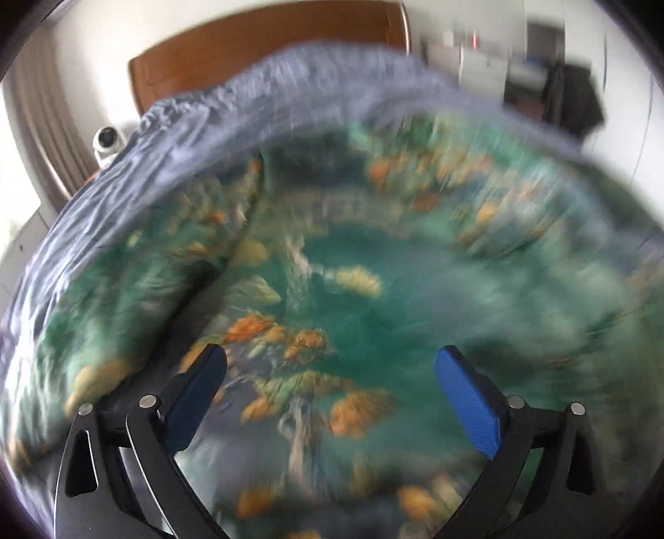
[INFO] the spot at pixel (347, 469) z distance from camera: 8.6 centimeters
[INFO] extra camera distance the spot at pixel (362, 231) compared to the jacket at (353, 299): 4.0 centimeters
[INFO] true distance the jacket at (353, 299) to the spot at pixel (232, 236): 10.8 centimeters
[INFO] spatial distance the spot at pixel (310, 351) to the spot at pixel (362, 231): 9.8 centimeters
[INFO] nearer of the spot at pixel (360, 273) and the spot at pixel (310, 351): the spot at pixel (310, 351)
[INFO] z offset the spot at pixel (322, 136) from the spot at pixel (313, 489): 21.7 centimeters
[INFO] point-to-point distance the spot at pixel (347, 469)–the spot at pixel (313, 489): 1.7 centimeters
